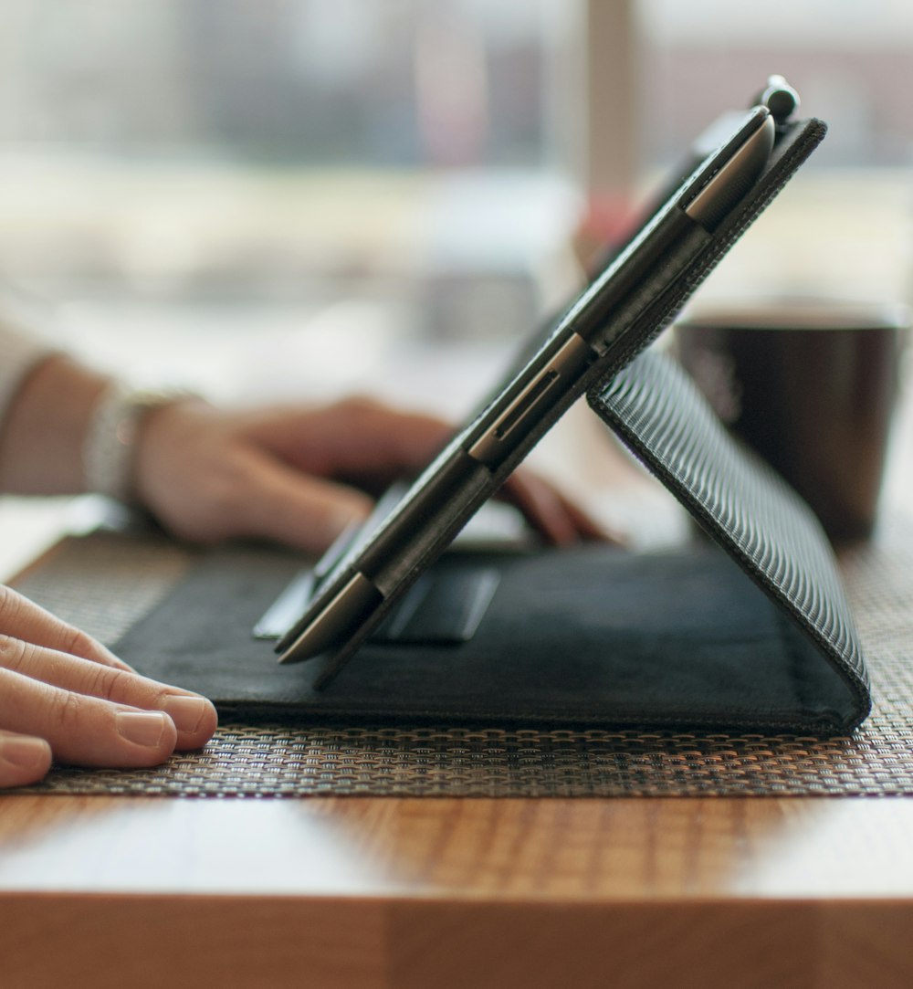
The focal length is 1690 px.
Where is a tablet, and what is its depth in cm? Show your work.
Pixel: (545, 384)
Edge pixels: (288, 662), (791, 123)
Span in the image = sqrt((791 - 288)**2 + (662 - 123)**2) = 737 px
Real span ~ 20.1 cm
Distance = focal length * real span / span in the image = 1690 * 20.1 / 737 = 46.1 cm
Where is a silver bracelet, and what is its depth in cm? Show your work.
Pixel: (119, 437)
Edge pixels: (94, 491), (140, 390)
Span in the image = sqrt((140 - 94)**2 + (491 - 390)**2) = 111 px
Real span ~ 4.7 cm
Distance = focal length * real span / span in the image = 1690 * 4.7 / 111 = 71.6 cm
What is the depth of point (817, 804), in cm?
45.1
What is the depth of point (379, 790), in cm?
45.9
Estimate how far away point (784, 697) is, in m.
0.494
